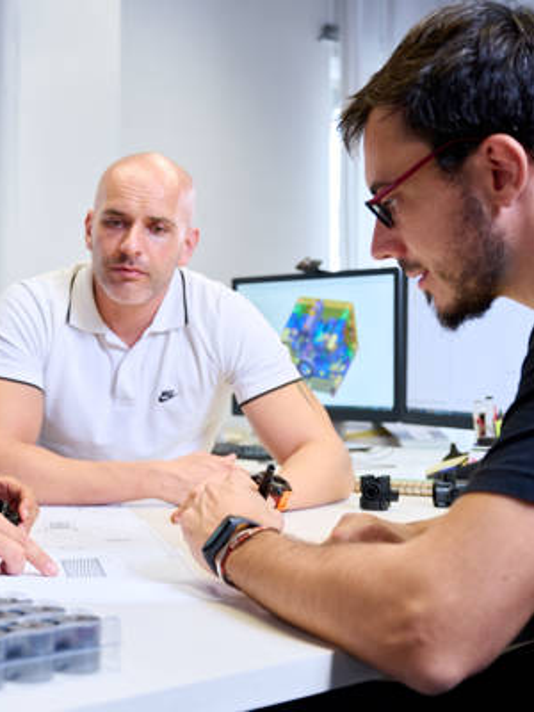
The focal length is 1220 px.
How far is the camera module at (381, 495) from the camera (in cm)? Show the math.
Edge pixels: (359, 493), (398, 493)
Physical span ≈ 5.4 cm
Span in pixels = 398 - 359 = 39 px
Depth = focal length * physical span / span in pixels = 1220 * 5.4 / 39 = 168.9 cm
